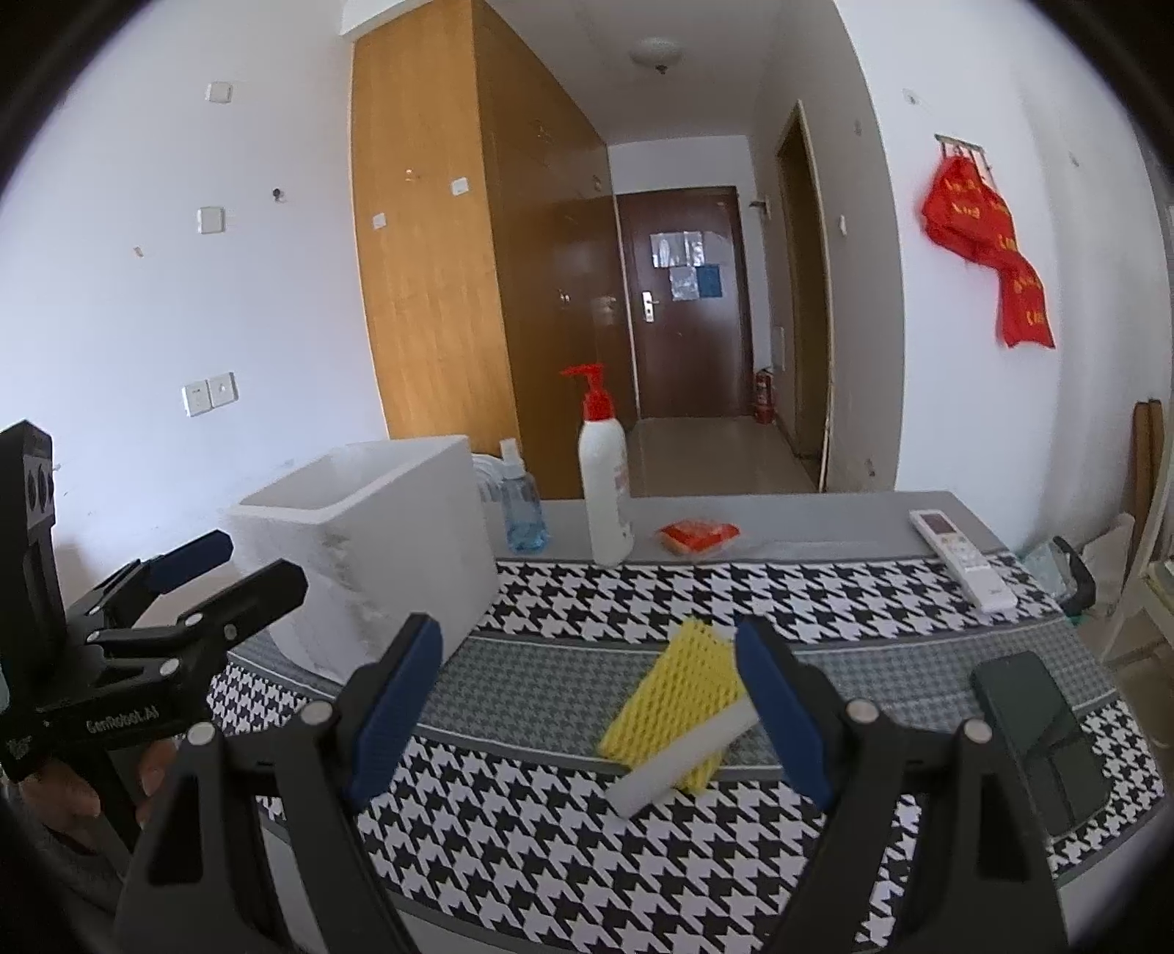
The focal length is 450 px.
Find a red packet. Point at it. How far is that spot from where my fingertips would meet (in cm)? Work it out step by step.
Where the fingertips would meet: pixel (591, 623), depth ≈ 12.9 cm
Red packet: pixel (698, 534), depth ≈ 44.6 cm
Forward = object depth − fingertip depth = 44.6 − 12.9 = 31.7 cm
Right of the fingertips ≈ 11.0 cm
Down from the fingertips ≈ -0.1 cm
Distance = √(forward² + right² + down²) = √(31.7² + 11.0² + (-0.1)²) = 33.6 cm
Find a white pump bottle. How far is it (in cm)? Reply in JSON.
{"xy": [606, 478], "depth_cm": 41.9}
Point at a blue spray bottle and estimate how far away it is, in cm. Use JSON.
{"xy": [523, 511], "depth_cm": 48.9}
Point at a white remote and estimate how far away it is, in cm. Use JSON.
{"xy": [962, 558], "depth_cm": 32.4}
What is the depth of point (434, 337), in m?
1.473
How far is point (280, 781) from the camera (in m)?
0.050
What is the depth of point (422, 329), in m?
1.469
